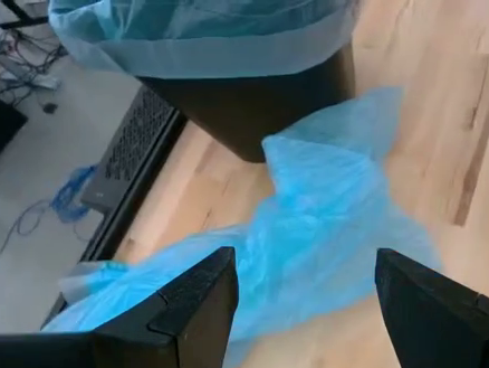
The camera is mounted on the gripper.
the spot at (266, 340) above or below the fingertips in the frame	below
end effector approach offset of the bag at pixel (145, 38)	15.4 cm
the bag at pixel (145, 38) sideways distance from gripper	left 9.4 cm
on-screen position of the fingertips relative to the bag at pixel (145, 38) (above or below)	below
